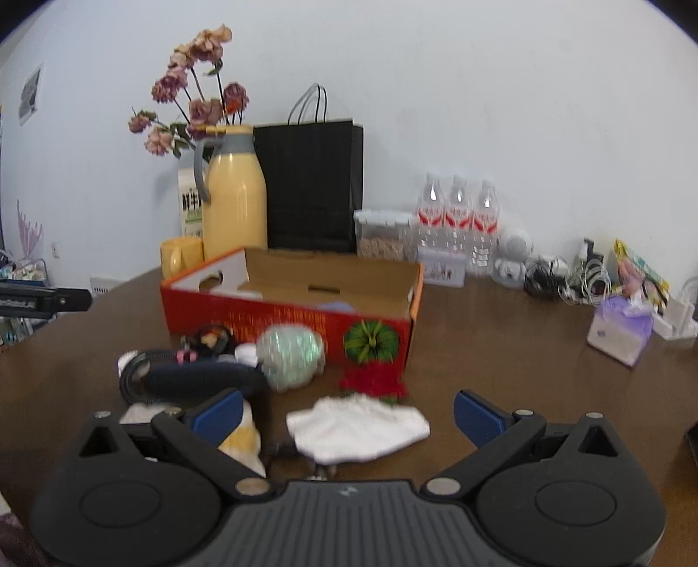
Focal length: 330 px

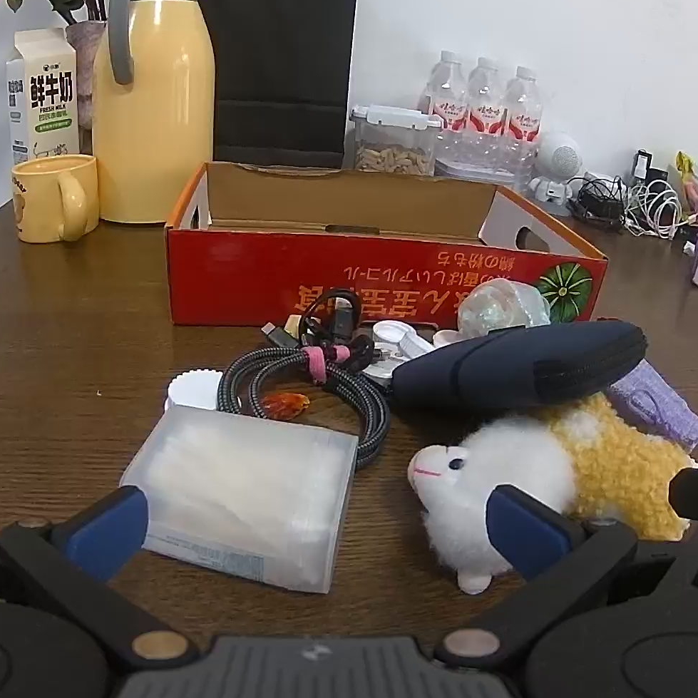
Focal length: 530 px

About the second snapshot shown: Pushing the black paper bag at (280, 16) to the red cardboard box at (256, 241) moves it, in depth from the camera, closer
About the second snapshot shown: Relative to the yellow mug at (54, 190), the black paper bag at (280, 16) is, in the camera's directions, 21.3 centimetres right, 26.6 centimetres up and 10.9 centimetres forward.
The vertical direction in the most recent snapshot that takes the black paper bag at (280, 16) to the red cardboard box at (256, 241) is down.
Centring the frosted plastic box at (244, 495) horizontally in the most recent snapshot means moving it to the right.
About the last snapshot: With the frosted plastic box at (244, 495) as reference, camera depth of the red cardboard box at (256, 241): farther.
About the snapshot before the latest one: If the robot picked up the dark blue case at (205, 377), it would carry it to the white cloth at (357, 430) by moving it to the right in the frame.
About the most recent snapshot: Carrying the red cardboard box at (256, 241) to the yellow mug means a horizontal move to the left in the frame.
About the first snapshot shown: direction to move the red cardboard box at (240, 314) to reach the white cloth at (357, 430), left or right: right
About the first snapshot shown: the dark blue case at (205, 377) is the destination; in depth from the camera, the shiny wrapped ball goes closer
